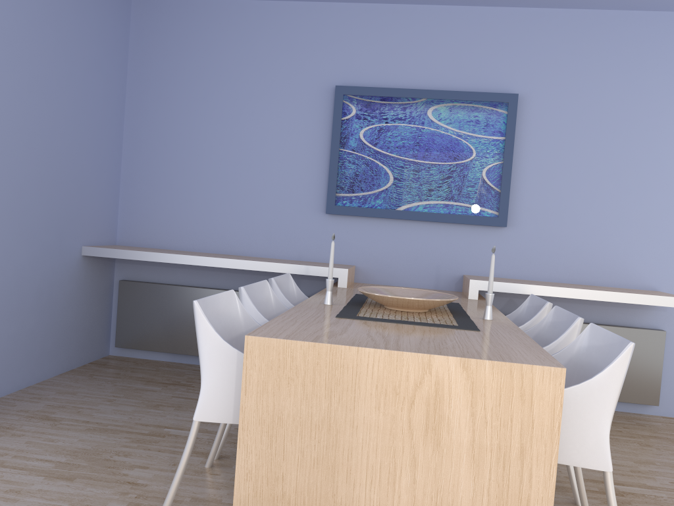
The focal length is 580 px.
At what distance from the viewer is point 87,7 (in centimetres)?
380

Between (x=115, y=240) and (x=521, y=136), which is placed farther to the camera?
(x=115, y=240)

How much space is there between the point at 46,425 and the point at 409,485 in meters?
2.00

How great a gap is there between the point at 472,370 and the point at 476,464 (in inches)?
11.5

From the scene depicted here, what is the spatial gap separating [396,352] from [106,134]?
3180 millimetres

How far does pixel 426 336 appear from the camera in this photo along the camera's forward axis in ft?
7.03

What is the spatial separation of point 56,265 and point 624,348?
3.24m

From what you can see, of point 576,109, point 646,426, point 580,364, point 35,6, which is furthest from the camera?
point 576,109

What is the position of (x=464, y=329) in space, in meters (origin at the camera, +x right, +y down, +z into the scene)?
(0.52, 0.31, 2.36)

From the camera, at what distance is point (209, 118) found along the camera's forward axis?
14.1 feet

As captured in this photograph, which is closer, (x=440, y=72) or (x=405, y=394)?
(x=405, y=394)

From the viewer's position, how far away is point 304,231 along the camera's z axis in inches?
167

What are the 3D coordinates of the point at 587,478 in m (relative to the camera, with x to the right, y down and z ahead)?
(1.19, 1.07, 2.77)

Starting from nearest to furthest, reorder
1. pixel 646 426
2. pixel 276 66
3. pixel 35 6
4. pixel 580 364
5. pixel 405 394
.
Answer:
1. pixel 405 394
2. pixel 580 364
3. pixel 35 6
4. pixel 646 426
5. pixel 276 66

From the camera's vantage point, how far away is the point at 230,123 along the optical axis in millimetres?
4280

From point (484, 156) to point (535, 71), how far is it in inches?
26.7

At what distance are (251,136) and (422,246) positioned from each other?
1.47m

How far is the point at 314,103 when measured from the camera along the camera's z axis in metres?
4.20

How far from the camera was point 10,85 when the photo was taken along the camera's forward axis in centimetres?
315

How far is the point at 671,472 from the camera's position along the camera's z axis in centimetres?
294

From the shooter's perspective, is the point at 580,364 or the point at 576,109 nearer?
the point at 580,364

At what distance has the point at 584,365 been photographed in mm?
2294

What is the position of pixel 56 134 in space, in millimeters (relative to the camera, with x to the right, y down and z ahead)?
(-1722, -730, 3589)
